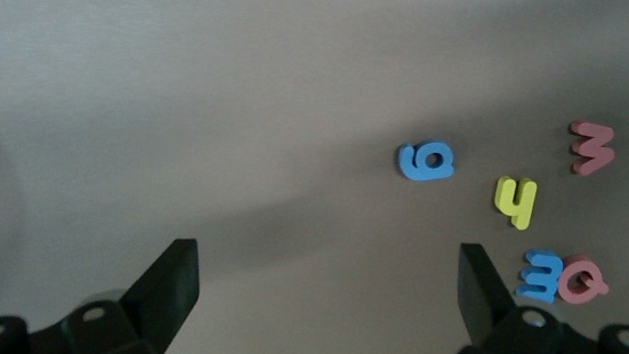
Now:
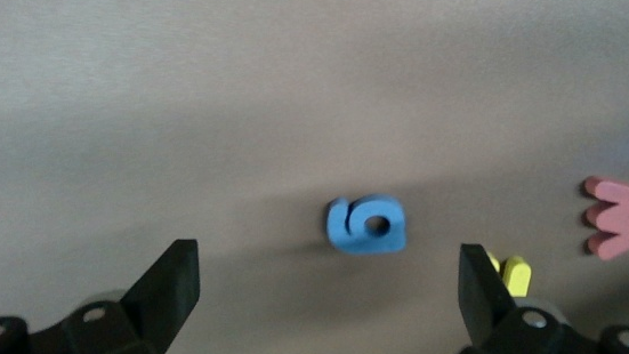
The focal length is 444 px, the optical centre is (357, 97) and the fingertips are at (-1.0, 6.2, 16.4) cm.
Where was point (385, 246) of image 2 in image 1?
[440, 173]
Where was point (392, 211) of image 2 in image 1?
[444, 150]
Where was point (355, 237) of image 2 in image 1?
[419, 169]
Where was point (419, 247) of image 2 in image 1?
[462, 174]
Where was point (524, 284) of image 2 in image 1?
[532, 196]
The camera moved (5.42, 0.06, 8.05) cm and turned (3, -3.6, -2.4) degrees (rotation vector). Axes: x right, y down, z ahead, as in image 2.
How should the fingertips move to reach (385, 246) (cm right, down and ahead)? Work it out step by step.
In image 1: (440, 173)
Lens distortion: small
With the camera's turn undone = (440, 173) rotated by (-3, 3.6, 2.4) degrees = (466, 202)
Shift in x = 466 - 385 = 81 px
Pixels from centre = 466 - 357 = 109 px
Depth = (focal length * move right - pixels from centre * move ahead) / shift = (444 * 5.42 - 109 * 8.05) / 81 = (2406.48 - 877.45) / 81 = 1529.03 / 81 = 18.9 cm
Right of the camera = (x - centre x) * depth / focal length = (385 - 357) * 18.9 / 444 = 1.2 cm
Down from the camera = (y - centre y) * depth / focal length = (246 - 97) * 18.9 / 444 = 6.3 cm
Offset = (right, down, depth) - fingertips = (1.2, 6.3, 18.9) - (-1.0, 6.2, 16.4) = (2.2, 0.1, 2.5) cm
Is that point where the fingertips would close? no
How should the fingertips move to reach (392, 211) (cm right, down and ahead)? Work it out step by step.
In image 1: (444, 150)
Lens distortion: small
With the camera's turn undone = (444, 150) rotated by (-3, 3.6, 2.4) degrees = (471, 179)
Shift in x = 471 - 392 = 79 px
Pixels from centre = 471 - 357 = 114 px
Depth = (focal length * move right - pixels from centre * move ahead) / shift = (444 * 5.42 - 114 * 8.05) / 79 = (2406.48 - 917.7) / 79 = 1488.78 / 79 = 18.8 cm
Right of the camera = (x - centre x) * depth / focal length = (392 - 357) * 18.8 / 444 = 1.5 cm
Down from the camera = (y - centre y) * depth / focal length = (211 - 97) * 18.8 / 444 = 4.8 cm
Offset = (right, down, depth) - fingertips = (1.5, 4.8, 18.8) - (-1.0, 6.2, 16.4) = (2.5, -1.4, 2.4) cm
Is that point where the fingertips would close? no
